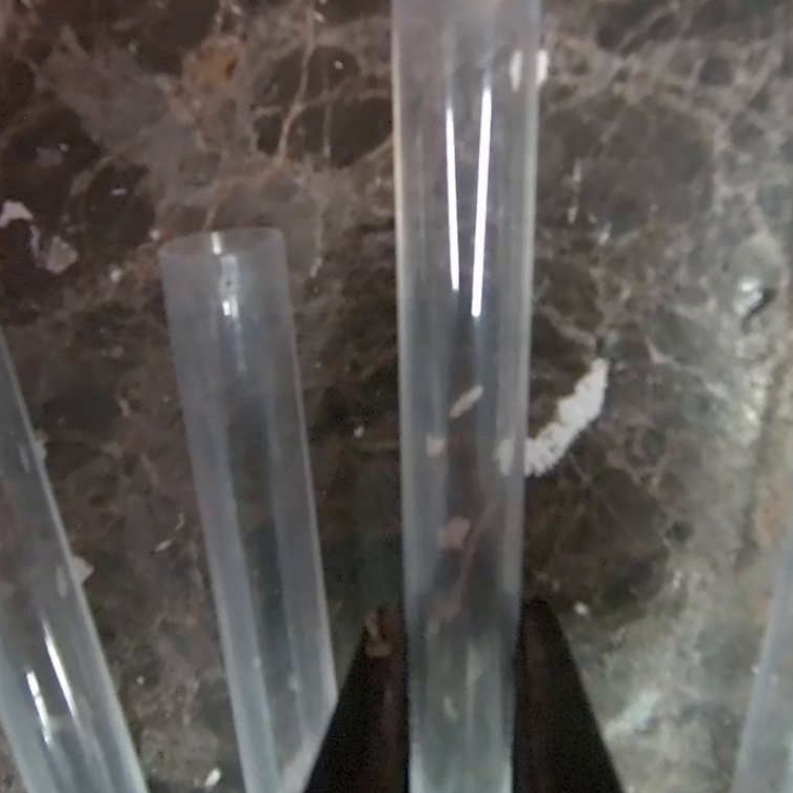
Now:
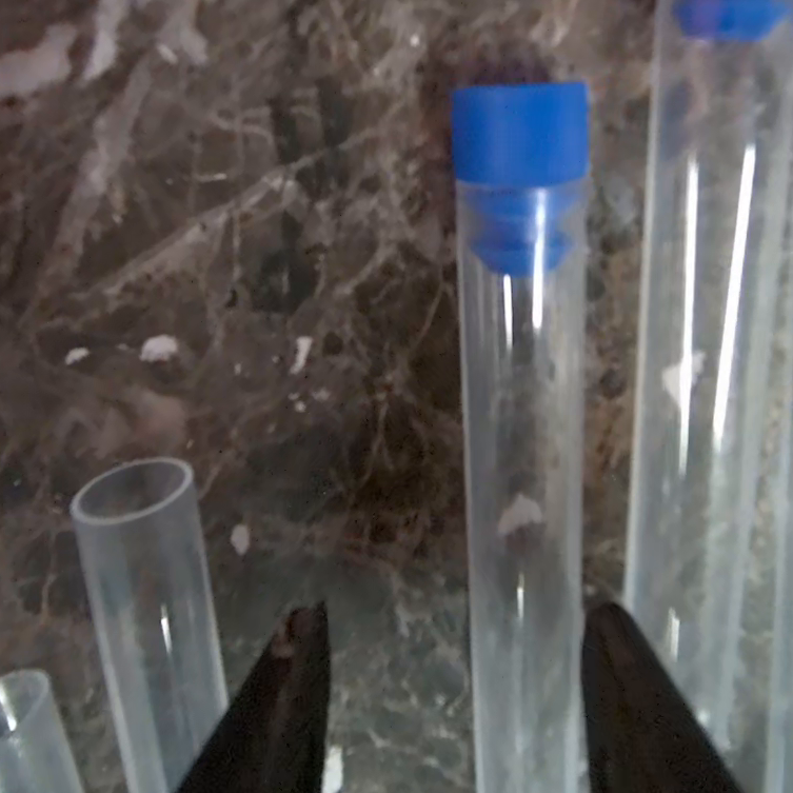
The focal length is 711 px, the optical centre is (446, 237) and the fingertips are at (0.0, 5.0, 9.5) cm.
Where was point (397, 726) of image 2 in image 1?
[684, 337]
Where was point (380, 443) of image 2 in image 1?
out of view
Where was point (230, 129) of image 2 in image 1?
out of view
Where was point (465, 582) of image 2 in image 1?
out of view
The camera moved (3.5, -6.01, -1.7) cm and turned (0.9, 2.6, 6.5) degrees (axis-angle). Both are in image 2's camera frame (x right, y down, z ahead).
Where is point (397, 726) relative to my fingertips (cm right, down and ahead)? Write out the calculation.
Match in image 1: (684, 337)
Lens distortion: small
With the camera's turn undone = (684, 337) rotated by (-0.9, -2.6, -6.5) degrees = (659, 321)
Parallax in y = 321 - 726 = -405 px
Pixels from centre = 321 - 237 = 84 px
Depth = (focal length * move down - pixels from centre * move ahead) / parallax = (711 * (-6.01) - 84 * (-1.7)) / (-405) = (-4273.11 - (-142.8)) / (-405) = -4130.31 / (-405) = 10.2 cm
Right of the camera ~ -0.7 cm
Down from the camera ~ 6.6 cm
From the fingertips = (right, down, depth) - fingertips = (-0.7, 6.6, 10.2) - (0.0, 5.0, 9.5) = (-0.7, 1.6, 0.7) cm
Between the fingers? maybe
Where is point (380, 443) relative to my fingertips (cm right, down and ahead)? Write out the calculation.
Match in image 1: out of view, so can't triangulate
Depth ~ 10.0 cm
Right of the camera ~ -0.9 cm
Down from the camera ~ 2.7 cm
From the fingertips = (right, down, depth) - fingertips = (-0.9, 2.7, 10.0) - (0.0, 5.0, 9.5) = (-0.9, -2.3, 0.5) cm
Between the fingers? no
